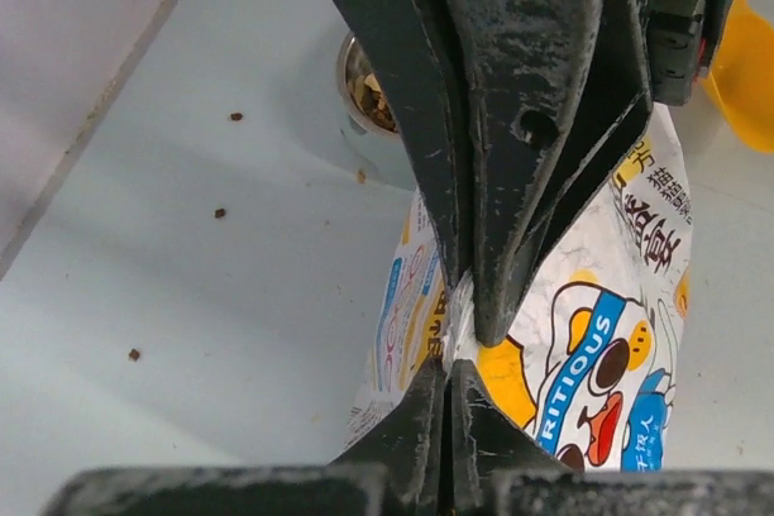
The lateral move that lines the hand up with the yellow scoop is 23.2 centimeters to the right.
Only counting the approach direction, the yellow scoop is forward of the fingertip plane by 31.9 centimeters.
